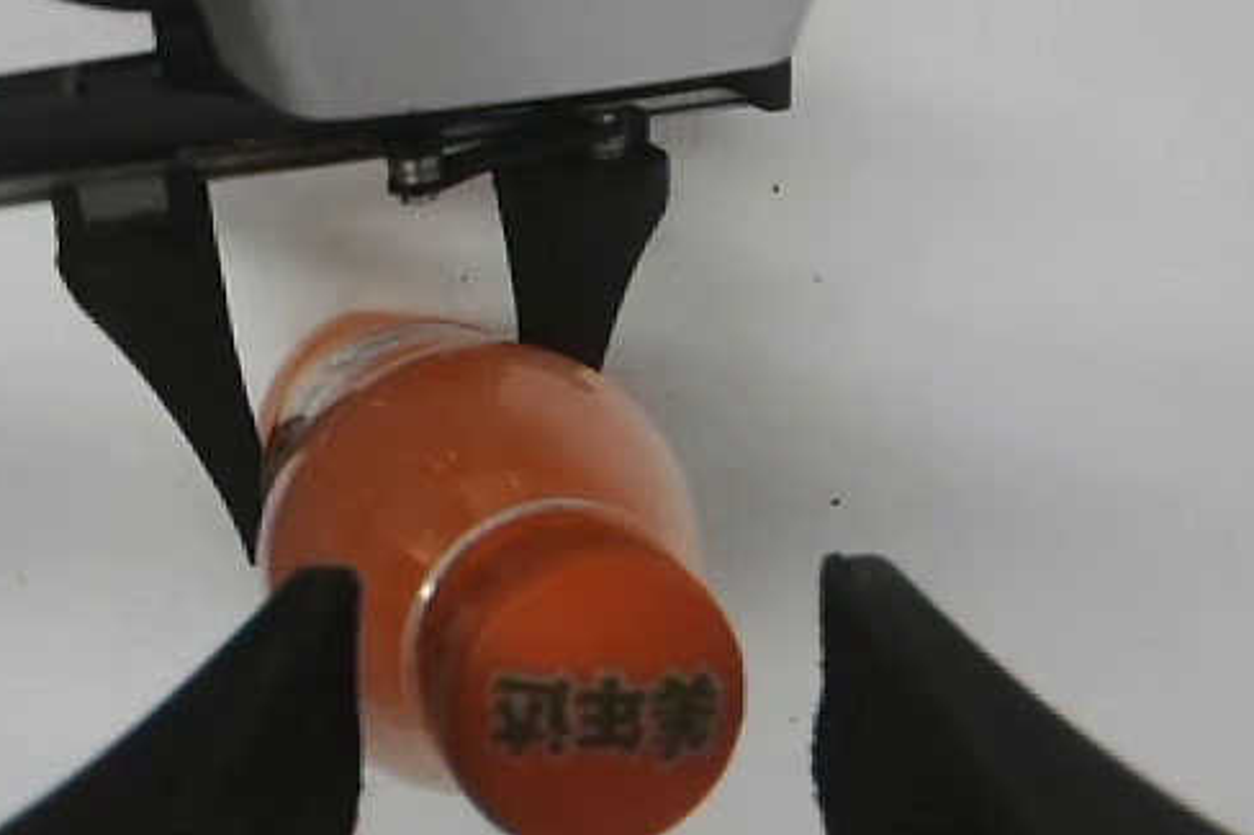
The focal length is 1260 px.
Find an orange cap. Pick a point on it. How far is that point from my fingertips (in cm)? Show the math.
Where the fingertips would meet: at (597, 664), depth ~ 12.1 cm
Orange cap: at (579, 664), depth ~ 11.5 cm
Forward = object depth - fingertip depth = 11.5 - 12.1 = -0.6 cm
Right of the fingertips ~ -0.2 cm
Down from the fingertips ~ -0.1 cm
Distance = sqrt(forward**2 + right**2 + down**2) = sqrt((-0.6)**2 + (-0.2)**2 + (-0.1)**2) = 0.6 cm
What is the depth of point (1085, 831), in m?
0.075
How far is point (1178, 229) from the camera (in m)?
0.407
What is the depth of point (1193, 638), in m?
0.420
